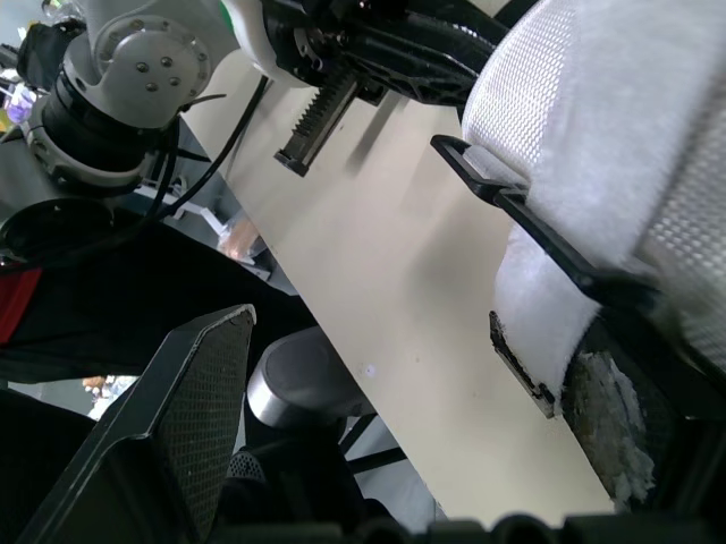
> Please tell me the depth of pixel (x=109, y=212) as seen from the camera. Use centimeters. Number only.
28.4
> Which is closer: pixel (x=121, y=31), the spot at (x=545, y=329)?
spot at (x=545, y=329)
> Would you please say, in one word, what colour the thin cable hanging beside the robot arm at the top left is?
Black
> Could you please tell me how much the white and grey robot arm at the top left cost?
I'm sorry, but the photo can't show how much the robot arm cost.
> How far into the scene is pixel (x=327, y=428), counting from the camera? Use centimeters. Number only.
38.9
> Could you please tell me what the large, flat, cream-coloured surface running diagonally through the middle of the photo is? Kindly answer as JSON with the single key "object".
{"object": "table"}
